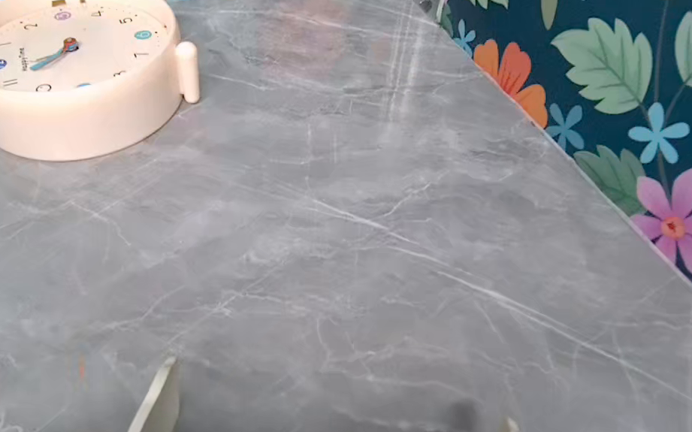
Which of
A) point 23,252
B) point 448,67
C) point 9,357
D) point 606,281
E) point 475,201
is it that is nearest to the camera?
point 9,357

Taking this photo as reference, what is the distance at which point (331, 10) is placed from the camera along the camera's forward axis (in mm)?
393

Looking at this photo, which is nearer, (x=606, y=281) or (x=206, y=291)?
(x=206, y=291)

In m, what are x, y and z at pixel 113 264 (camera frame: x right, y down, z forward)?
(-0.105, 0.020, 0.215)

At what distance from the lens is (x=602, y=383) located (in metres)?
0.21

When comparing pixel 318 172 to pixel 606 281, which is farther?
pixel 318 172

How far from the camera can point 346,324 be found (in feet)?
0.69

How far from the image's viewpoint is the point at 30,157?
25.0 centimetres

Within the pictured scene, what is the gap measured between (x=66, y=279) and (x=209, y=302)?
0.07 metres

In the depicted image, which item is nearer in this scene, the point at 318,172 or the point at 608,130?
the point at 318,172

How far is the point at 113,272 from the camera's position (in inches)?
8.32

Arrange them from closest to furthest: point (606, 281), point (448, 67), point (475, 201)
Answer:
point (606, 281)
point (475, 201)
point (448, 67)

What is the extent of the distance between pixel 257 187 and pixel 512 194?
0.13 metres

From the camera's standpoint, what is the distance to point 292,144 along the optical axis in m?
0.28

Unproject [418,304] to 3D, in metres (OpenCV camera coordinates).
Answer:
(0.029, 0.036, 0.222)

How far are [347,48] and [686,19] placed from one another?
0.603 ft

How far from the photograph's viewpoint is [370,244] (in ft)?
0.79

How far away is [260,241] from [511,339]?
0.11 meters

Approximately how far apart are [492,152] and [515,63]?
0.15m

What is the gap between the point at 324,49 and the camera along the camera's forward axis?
13.97 inches

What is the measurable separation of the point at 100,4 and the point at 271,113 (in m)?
0.13

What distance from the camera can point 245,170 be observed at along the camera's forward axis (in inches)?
10.44

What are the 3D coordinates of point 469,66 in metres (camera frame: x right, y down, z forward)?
(0.077, -0.090, 0.356)
